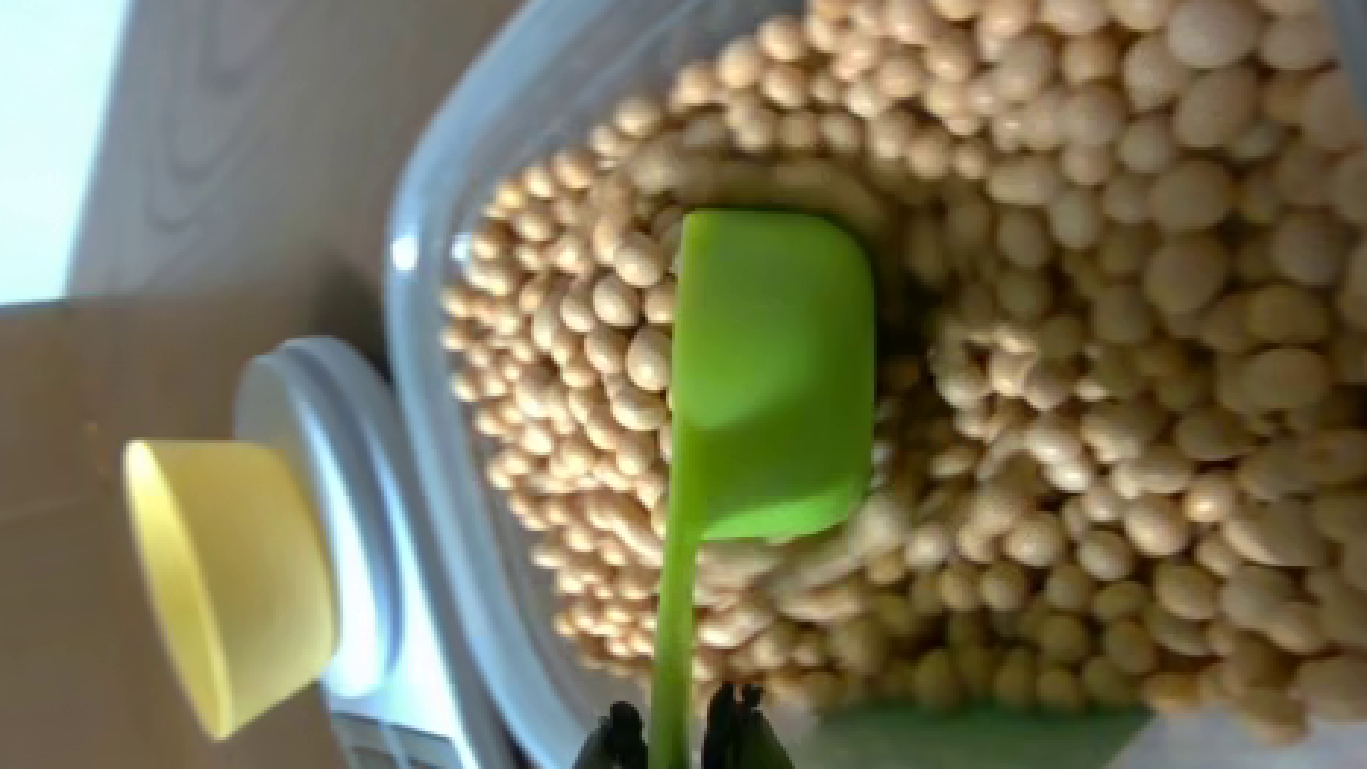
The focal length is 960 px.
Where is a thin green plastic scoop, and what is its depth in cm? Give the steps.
Pixel: (772, 324)
Edge pixels: (669, 499), (851, 510)
Span in pixels = sqrt((851 - 669)**2 + (510 - 499)**2) = 182 px
Physical span ~ 2.2 cm
Distance = focal length * physical span / span in pixels = 960 * 2.2 / 182 = 11.6 cm
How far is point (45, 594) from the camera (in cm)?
98.7
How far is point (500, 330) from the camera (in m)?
0.17
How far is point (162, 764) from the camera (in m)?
1.03
